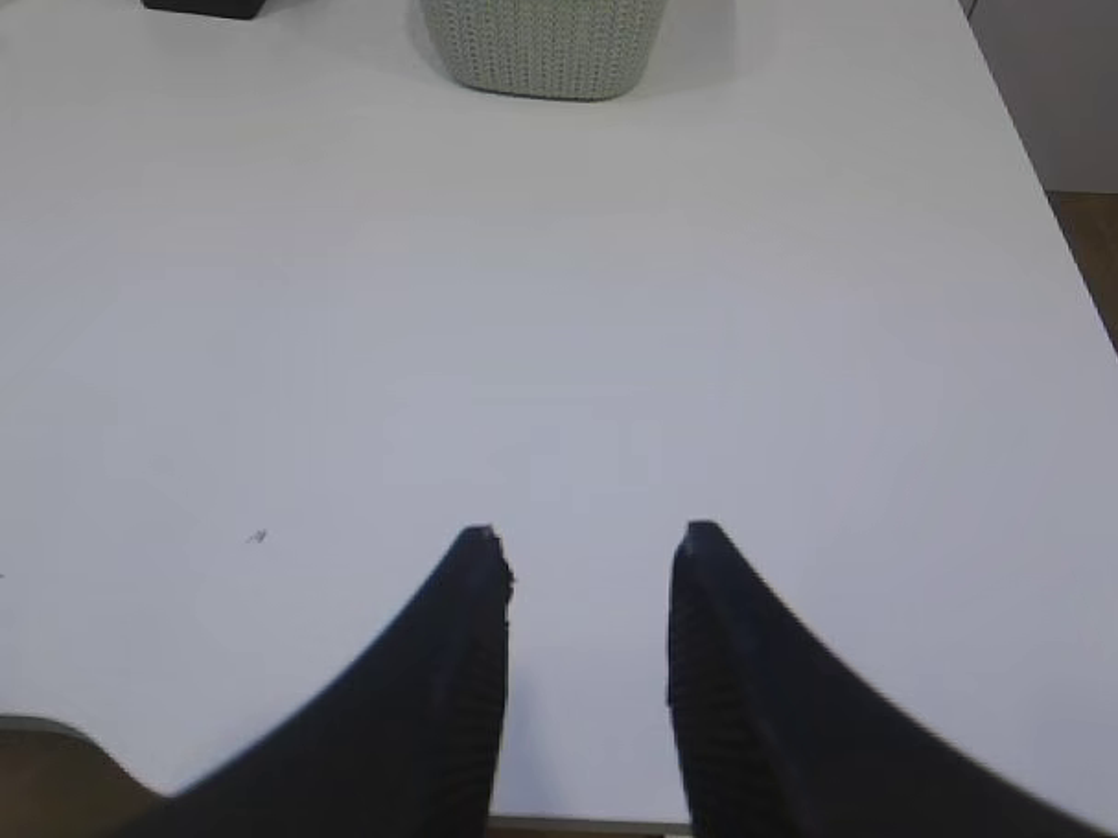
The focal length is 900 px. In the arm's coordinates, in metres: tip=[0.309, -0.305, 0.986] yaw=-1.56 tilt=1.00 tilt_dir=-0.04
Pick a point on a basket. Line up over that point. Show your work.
Basket: at (505, 37)
Spot straight below the gripper: (532, 788)
Error right in the image: about -0.020 m
Error up in the image: about 0.389 m
Image right, in the arm's axes = (cos(yaw), sin(yaw)) = (cos(-1.56), sin(-1.56)) = (0.011, -1.000)
Image up, in the arm's axes = (-sin(yaw), cos(yaw)) = (1.000, 0.011)
Move = error right * image right + error up * image up = -0.020 * (0.011, -1.000) + 0.389 * (1.000, 0.011) = (0.389, 0.024) m
New position = tip + move = (0.309, -0.305) + (0.389, 0.024) = (0.698, -0.281) m
Length of the move = sqrt(0.389^2 + 0.024^2) = 0.390 m
Lined up before moving (within 0.02 m)? 0.390 >= 0.02, so no
